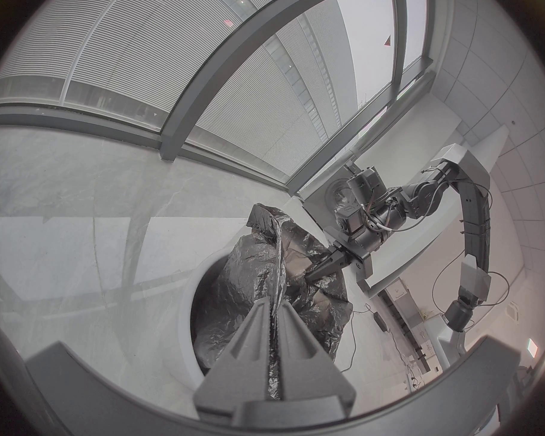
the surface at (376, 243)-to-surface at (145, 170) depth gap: 0.261 m
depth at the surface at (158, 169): 0.534 m
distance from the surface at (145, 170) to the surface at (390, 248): 1.979 m
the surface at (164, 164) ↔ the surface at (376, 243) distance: 0.797 m
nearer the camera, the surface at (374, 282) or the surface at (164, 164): the surface at (164, 164)
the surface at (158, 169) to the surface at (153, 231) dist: 0.317 m
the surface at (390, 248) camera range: 1.354 m
